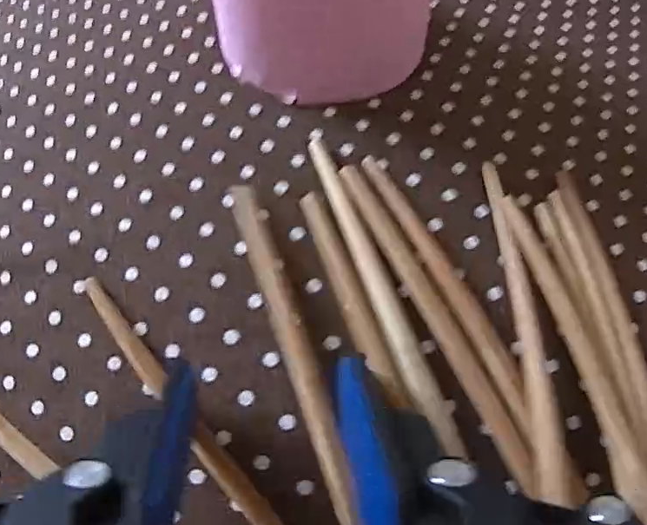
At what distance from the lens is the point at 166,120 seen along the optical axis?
0.527ft

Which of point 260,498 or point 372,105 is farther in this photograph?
point 372,105

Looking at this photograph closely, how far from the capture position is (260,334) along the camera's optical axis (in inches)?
5.08

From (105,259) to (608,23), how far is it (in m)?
0.223

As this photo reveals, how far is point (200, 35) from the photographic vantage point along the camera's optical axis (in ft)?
0.594

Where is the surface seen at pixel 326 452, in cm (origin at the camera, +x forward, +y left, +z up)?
(11.2, -0.1, -4.1)

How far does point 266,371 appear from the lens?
125 mm

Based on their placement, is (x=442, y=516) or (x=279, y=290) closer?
(x=442, y=516)

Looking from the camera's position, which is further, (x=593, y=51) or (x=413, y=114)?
(x=593, y=51)

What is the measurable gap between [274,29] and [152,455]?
0.405 feet

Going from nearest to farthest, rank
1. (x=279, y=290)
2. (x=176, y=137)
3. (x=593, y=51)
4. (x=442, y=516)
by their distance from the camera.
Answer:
1. (x=442, y=516)
2. (x=279, y=290)
3. (x=176, y=137)
4. (x=593, y=51)

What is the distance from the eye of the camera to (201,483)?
0.110 m

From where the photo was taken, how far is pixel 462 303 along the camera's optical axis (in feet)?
0.426

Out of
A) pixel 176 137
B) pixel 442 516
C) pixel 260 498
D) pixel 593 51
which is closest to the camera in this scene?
pixel 442 516

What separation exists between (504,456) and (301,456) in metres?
0.046

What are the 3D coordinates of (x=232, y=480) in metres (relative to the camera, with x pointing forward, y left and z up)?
(0.110, 0.019, -0.048)

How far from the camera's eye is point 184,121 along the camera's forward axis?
161mm

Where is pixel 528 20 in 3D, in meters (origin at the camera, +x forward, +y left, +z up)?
(0.193, -0.087, 0.097)

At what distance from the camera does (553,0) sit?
0.202 metres

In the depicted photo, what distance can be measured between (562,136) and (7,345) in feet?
0.586

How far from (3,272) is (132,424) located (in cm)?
7.7

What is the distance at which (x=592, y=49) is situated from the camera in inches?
7.33

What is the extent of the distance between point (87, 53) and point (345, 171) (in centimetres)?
11.1
